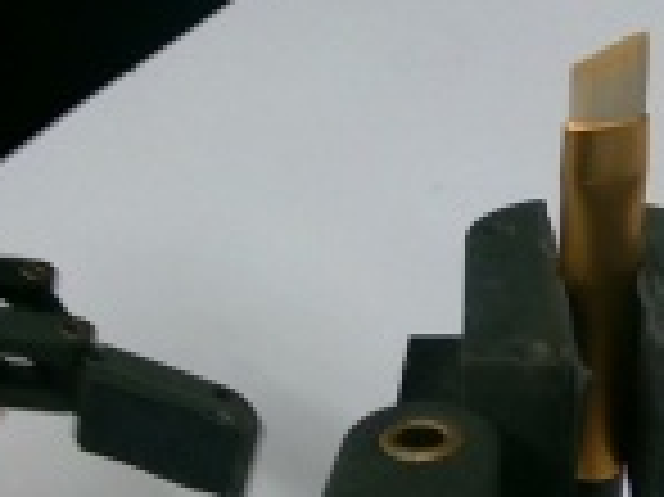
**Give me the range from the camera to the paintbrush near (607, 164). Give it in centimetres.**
8.7cm

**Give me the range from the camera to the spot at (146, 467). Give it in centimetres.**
21.7cm

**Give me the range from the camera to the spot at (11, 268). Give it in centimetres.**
23.3cm

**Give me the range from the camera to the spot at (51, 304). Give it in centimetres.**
23.4cm

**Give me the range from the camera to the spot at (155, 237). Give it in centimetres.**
41.7cm

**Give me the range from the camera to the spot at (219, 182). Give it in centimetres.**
42.7cm

